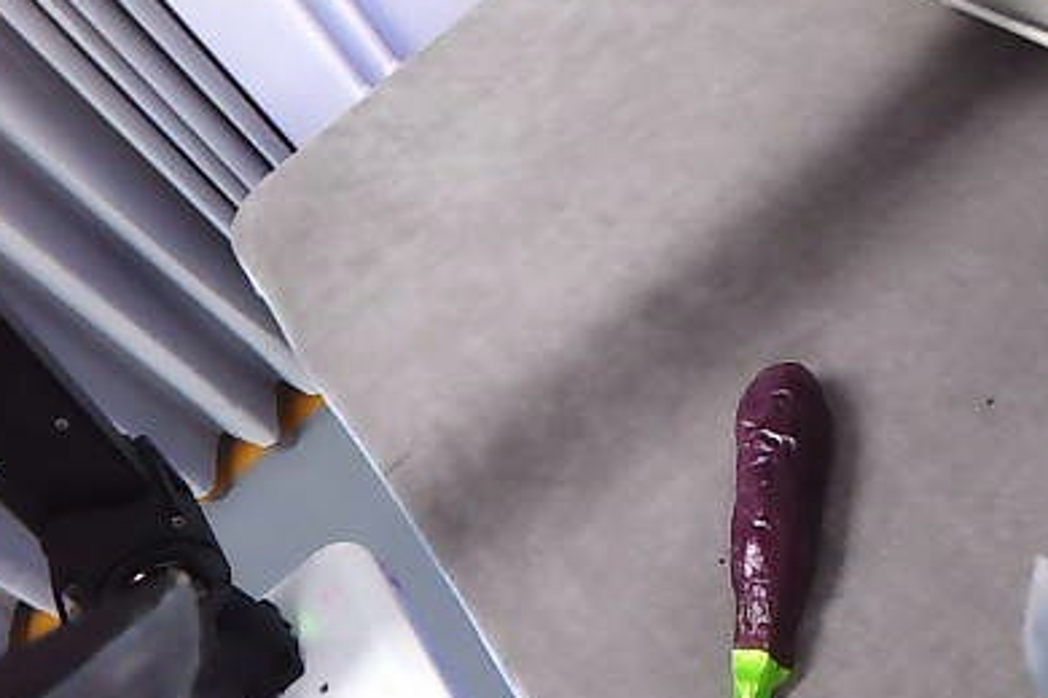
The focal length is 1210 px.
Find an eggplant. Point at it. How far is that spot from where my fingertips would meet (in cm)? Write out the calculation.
Where the fingertips would meet: at (638, 659), depth: about 12.3 cm
Eggplant: at (775, 519), depth: about 53.0 cm
Ahead = object depth - fingertip depth = 53.0 - 12.3 = 40.7 cm
Right of the fingertips: about 6.3 cm
Down from the fingertips: about 3.7 cm
Total distance = sqrt(ahead^2 + right^2 + down^2) = sqrt(40.7^2 + 6.3^2 + 3.7^2) = 41.4 cm
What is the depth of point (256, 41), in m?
1.496
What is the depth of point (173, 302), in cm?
170.2
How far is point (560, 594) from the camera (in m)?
0.592
